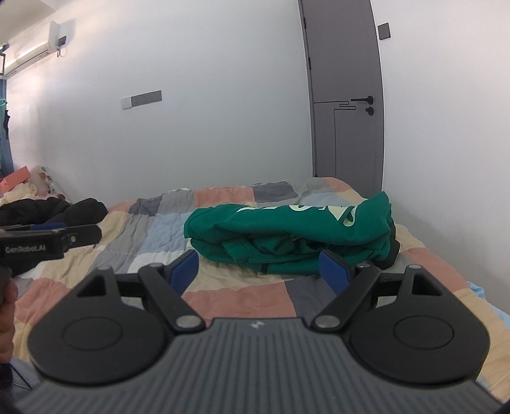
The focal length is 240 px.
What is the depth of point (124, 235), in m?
0.699
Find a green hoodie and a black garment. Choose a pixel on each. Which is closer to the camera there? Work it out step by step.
Green hoodie: pixel (282, 239), depth: about 43.3 cm
Black garment: pixel (78, 211), depth: about 75.4 cm
Compare the depths: 43.3 < 75.4
Closer: green hoodie
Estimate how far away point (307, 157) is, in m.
2.042
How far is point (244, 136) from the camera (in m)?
1.878
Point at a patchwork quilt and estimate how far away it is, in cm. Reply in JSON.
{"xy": [142, 231], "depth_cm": 71.0}
